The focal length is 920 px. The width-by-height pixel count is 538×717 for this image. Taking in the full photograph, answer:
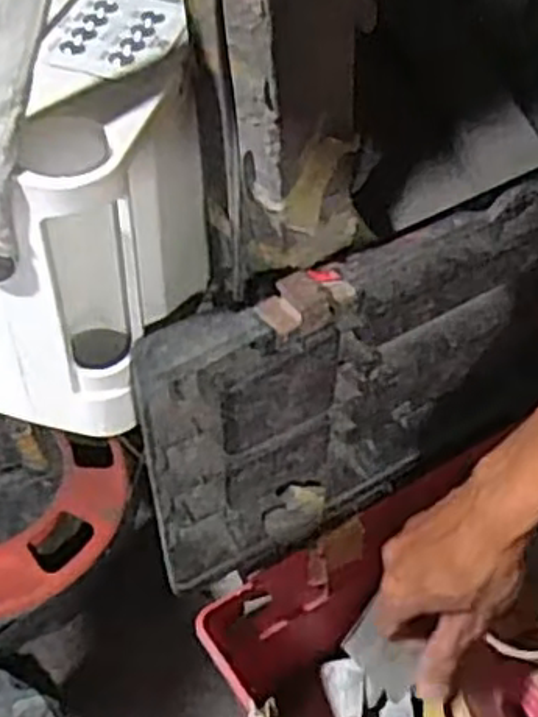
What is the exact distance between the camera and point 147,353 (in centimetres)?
40.4

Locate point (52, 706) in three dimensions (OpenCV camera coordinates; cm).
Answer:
(-14.0, 22.7, 60.5)

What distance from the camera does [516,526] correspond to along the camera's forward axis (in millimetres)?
467

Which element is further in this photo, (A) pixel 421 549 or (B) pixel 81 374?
(A) pixel 421 549

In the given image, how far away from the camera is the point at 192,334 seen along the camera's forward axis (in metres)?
0.41

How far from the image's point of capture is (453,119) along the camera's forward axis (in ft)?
3.72

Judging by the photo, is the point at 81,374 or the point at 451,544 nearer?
the point at 81,374

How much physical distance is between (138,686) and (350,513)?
218 millimetres

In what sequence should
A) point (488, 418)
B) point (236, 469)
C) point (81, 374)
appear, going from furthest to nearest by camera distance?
point (488, 418)
point (236, 469)
point (81, 374)

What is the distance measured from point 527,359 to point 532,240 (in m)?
0.12

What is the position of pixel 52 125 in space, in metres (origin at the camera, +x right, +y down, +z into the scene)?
(-0.082, -0.089, 0.362)

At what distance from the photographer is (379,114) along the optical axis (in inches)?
43.62

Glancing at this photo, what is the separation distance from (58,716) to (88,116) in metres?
0.41

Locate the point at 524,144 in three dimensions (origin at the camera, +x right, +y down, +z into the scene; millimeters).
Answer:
(258, -215, 915)

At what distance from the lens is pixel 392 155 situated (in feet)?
3.76

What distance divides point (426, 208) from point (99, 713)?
55.7 centimetres

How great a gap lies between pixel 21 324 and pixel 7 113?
0.322 ft

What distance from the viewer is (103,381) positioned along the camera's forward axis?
1.394 feet

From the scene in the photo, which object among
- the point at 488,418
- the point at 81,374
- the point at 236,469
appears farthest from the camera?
the point at 488,418

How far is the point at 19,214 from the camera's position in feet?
1.14

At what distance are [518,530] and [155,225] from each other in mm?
239

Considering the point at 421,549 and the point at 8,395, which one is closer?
the point at 8,395

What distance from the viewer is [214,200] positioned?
0.45 m
